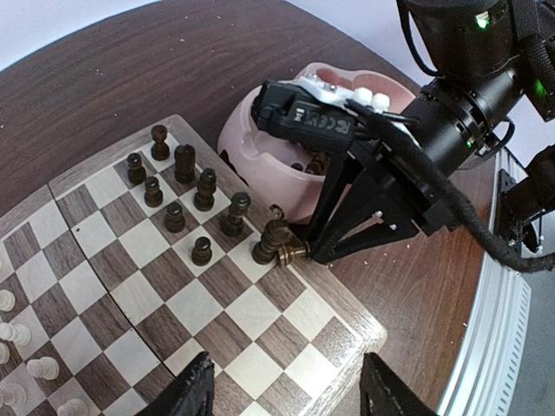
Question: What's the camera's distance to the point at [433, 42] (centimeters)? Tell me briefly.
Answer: Maybe 12.6 centimeters.

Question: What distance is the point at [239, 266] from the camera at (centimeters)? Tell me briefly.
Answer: 21.5 centimeters or so.

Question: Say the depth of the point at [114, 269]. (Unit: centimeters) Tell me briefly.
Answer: Depth: 18.4 centimeters.

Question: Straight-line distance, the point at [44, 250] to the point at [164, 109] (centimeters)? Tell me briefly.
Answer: Close to 19.8 centimeters.

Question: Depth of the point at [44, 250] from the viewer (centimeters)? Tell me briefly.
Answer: Its depth is about 16.9 centimeters.

